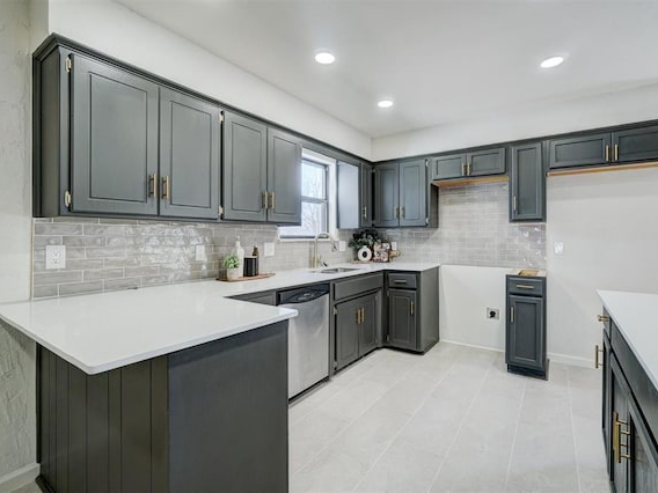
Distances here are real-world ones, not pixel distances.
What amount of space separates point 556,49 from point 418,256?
2623 millimetres

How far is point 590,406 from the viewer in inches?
101

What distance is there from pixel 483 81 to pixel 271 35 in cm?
182

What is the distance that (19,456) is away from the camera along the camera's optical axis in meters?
1.92

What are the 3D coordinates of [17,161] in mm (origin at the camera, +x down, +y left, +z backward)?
(-450, 1641, -1914)

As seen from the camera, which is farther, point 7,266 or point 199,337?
point 7,266

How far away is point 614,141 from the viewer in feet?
10.1

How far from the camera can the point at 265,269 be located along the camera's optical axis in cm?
335

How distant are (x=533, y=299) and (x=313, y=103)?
282 cm

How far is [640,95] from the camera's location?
9.86 feet

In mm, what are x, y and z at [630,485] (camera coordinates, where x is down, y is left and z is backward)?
(843, -1064, -1204)

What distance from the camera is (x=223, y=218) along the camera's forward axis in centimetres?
258

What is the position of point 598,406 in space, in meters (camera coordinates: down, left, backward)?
(1.20, -2.02, -2.57)

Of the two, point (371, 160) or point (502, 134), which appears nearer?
point (502, 134)

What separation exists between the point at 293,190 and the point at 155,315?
6.26ft

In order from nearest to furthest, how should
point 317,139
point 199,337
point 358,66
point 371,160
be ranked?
point 199,337 < point 358,66 < point 317,139 < point 371,160

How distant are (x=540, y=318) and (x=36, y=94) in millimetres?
3980

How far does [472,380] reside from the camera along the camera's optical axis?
3076 mm

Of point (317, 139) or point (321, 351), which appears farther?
point (317, 139)

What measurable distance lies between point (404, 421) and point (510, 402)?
922 millimetres

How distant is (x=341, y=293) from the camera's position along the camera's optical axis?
125 inches

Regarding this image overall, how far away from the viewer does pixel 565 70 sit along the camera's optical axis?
275 cm

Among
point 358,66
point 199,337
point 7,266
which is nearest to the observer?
point 199,337
